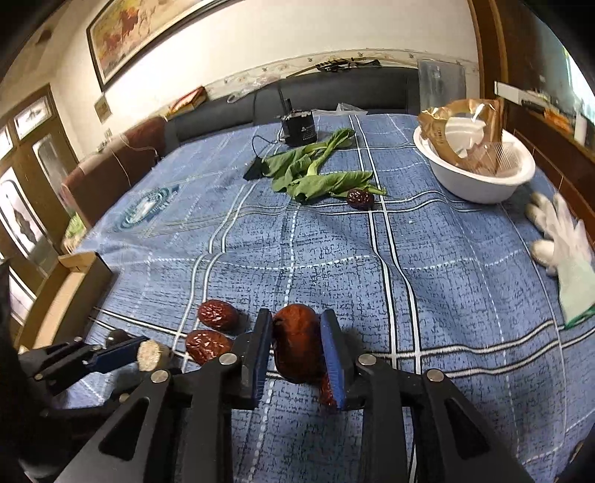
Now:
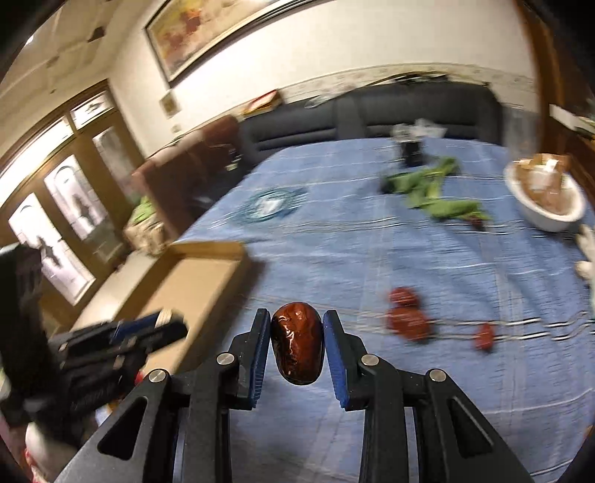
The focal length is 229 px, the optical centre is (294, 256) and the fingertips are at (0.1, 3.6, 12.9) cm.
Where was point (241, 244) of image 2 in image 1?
[98, 254]
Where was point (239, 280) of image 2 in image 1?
[94, 292]
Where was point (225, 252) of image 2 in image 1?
[86, 263]
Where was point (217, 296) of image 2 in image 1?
[64, 312]
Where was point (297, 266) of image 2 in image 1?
[138, 275]
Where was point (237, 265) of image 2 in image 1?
[82, 277]
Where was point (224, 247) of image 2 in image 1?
[86, 259]
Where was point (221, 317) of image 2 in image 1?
[79, 332]
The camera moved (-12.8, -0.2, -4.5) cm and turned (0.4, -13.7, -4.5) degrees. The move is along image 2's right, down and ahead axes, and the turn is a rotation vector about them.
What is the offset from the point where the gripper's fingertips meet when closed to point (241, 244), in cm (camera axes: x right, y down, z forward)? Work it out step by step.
In image 1: (98, 254)
Lens distortion: too large to triangulate
Depth ~ 31.6 cm
Right of the camera = (x - centre x) * depth / focal length = (241 - 294) * 31.6 / 229 = -7.3 cm
Down from the camera = (y - centre y) * depth / focal length = (244 - 256) * 31.6 / 229 = -1.7 cm
Offset = (right, down, depth) - fingertips = (-7.3, -1.7, 31.6) - (0.1, 3.6, 12.9) = (-7.4, -5.3, 18.7) cm
Is that point where the fingertips would close? no
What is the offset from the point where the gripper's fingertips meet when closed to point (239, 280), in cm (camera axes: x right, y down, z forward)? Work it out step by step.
In image 1: (94, 292)
Lens distortion: too large to triangulate
Depth ~ 29.2 cm
Right of the camera ~ -7.2 cm
Down from the camera ~ 3.1 cm
Offset = (right, down, depth) - fingertips = (-7.2, 3.1, 29.2) - (0.1, 3.6, 12.9) = (-7.3, -0.5, 16.3) cm
Is that point where the fingertips would close? no
